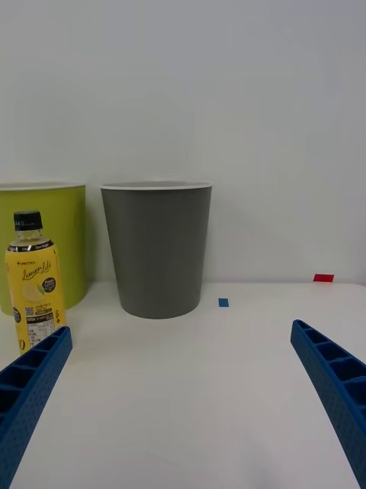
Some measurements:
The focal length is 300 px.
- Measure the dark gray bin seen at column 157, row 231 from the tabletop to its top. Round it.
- It's 23 cm tall.
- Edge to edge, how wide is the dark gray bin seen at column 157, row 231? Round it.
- 17 cm or so.
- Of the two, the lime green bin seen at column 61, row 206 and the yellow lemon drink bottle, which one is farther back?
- It would be the lime green bin.
